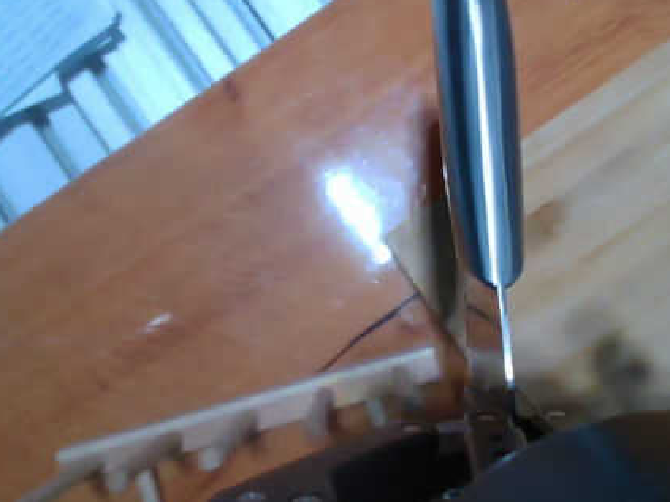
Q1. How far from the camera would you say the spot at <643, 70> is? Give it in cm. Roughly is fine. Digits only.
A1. 39

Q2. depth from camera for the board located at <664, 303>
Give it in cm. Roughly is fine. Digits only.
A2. 38

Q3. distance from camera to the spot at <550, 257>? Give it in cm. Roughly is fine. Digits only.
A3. 39

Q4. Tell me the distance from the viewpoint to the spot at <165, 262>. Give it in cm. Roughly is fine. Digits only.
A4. 42

